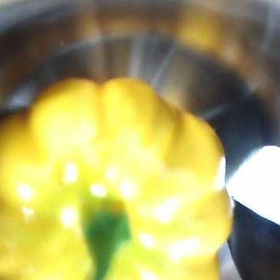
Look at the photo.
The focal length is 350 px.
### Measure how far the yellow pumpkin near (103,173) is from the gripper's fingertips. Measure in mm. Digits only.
42

